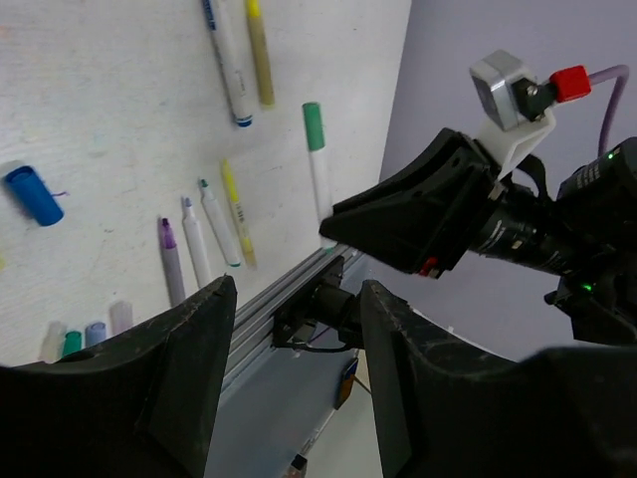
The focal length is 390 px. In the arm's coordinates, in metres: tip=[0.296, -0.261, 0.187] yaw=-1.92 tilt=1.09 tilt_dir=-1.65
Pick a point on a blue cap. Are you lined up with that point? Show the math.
Blue cap: at (23, 179)
Where the gripper would land, going straight down: (48, 189)
Gap right in the image ≈ -0.008 m
Gap up in the image ≈ 0.010 m
Image right, in the arm's axes = (cos(yaw), sin(yaw)) = (cos(-1.92), sin(-1.92)) = (-0.342, -0.940)
Image up, in the arm's axes = (-sin(yaw), cos(yaw)) = (0.940, -0.342)
Move = gap right × image right + gap up × image up = -0.008 × (-0.342, -0.940) + 0.010 × (0.940, -0.342) = (0.012, 0.004) m
Target = tip + move = (0.296, -0.261) + (0.012, 0.004) = (0.308, -0.257) m
Length of the move = √(0.012² + 0.004²) = 0.013 m
Lined up (within 0.02 m)? 0.013 < 0.02, so yes
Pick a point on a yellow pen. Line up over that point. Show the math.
Yellow pen: at (226, 173)
Where the gripper would land, going straight down: (48, 189)
Gap right in the image ≈ 0.146 m
Gap up in the image ≈ -0.057 m (measured parallel to the ground, though from here the point appears above the landing spot)
Image right, in the arm's axes = (cos(yaw), sin(yaw)) = (cos(-1.92), sin(-1.92)) = (-0.342, -0.940)
Image up, in the arm's axes = (-sin(yaw), cos(yaw)) = (0.940, -0.342)
Move = gap right × image right + gap up × image up = 0.146 × (-0.342, -0.940) + (-0.057) × (0.940, -0.342) = (-0.104, -0.118) m
Target = tip + move = (0.296, -0.261) + (-0.104, -0.118) = (0.192, -0.379) m
Length of the move = √((-0.104)² + (-0.118)²) = 0.157 m
Lined up before the move (within 0.02 m)? 0.157 ≥ 0.02, so no
